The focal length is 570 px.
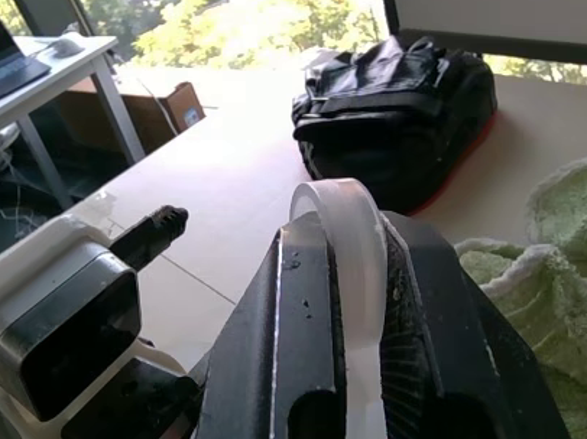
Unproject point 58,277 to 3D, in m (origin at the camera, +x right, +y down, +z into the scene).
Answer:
(-0.062, 0.015, 0.151)

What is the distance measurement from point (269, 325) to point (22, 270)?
10.6cm

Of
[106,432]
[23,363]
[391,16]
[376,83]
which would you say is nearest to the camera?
[23,363]

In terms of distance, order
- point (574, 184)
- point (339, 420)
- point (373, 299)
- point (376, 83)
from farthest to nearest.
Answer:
point (376, 83)
point (574, 184)
point (373, 299)
point (339, 420)

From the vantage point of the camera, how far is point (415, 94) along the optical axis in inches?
20.22

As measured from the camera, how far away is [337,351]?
6.5 cm

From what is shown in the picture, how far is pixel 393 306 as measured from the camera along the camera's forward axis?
0.270ft

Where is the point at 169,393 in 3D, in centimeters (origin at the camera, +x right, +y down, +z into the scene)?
(-4.2, 5.9, 19.7)

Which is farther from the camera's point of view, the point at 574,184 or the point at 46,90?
the point at 46,90

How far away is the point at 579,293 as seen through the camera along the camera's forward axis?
0.954ft

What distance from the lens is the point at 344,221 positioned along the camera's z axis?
0.09 meters

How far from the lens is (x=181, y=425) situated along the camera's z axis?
7.66 inches

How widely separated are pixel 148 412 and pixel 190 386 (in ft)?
0.05

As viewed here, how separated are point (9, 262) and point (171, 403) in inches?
2.98

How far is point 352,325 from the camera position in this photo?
88 millimetres

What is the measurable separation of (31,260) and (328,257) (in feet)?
0.34

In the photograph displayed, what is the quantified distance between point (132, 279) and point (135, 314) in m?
0.02

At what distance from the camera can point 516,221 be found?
0.44 metres

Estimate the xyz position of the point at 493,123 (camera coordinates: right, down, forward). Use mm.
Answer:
(194, -94, 564)

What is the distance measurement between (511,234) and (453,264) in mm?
378

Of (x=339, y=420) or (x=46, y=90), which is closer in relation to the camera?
(x=339, y=420)

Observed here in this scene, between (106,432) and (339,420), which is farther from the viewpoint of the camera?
(106,432)

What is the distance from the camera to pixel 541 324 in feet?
0.99
